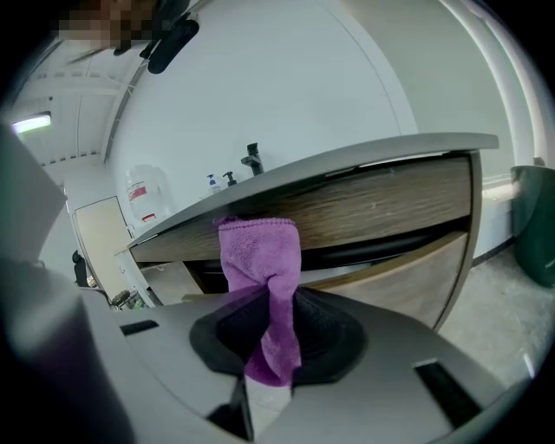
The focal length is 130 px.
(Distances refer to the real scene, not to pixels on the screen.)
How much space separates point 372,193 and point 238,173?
0.631 metres

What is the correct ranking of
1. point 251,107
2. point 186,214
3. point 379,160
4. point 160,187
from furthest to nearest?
point 160,187, point 251,107, point 186,214, point 379,160

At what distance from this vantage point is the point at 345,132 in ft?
1.376

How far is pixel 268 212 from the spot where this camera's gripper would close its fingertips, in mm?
61

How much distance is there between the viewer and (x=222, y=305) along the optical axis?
2.50 inches

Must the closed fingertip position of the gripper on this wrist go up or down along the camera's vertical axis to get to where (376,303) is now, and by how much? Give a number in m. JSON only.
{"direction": "down", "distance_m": 0.024}

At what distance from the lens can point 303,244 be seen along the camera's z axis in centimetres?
10.8

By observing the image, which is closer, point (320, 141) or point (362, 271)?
point (362, 271)

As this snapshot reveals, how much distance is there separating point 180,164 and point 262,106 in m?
0.633

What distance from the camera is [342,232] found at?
9.6cm

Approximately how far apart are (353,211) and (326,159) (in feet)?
0.143

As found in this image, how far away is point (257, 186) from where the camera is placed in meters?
0.085

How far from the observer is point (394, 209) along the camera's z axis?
0.078 meters

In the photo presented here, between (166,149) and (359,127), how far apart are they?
46.75 inches

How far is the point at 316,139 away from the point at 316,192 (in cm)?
49.8

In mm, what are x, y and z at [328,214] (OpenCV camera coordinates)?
(36, -6, 95)

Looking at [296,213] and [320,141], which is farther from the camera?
[320,141]

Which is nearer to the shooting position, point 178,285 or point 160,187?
point 178,285

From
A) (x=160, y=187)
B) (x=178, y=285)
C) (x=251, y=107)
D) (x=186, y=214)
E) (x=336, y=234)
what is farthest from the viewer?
(x=160, y=187)

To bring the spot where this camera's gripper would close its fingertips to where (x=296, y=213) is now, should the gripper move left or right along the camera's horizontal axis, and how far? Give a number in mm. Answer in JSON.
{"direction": "right", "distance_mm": 20}

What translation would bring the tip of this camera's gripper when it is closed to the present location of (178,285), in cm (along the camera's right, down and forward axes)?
(-21.9, 8.9, 12.6)

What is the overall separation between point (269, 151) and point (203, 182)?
1.435ft

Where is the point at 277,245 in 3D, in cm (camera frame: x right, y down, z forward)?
(-0.2, 1.8, 9.7)

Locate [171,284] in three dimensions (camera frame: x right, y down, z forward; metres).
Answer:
(-0.259, 0.148, 0.242)

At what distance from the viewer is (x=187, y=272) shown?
7.74 inches

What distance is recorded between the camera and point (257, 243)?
9.9 cm

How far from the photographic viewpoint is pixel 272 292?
9.2 centimetres
